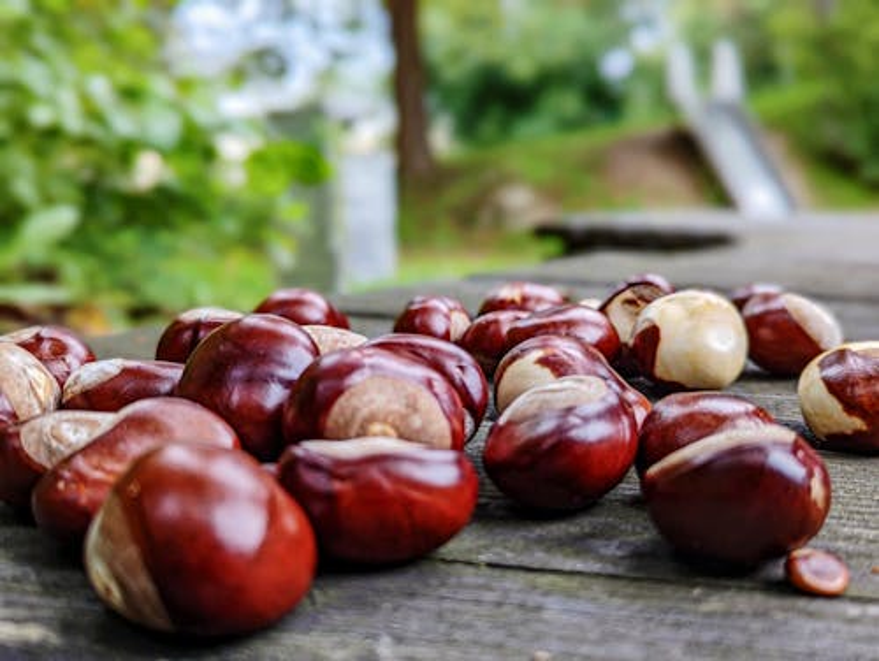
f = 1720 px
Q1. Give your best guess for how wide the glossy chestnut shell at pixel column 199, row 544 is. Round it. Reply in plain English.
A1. A gripper closing on the glossy chestnut shell at pixel column 199, row 544 needs an opening of about 3 cm.

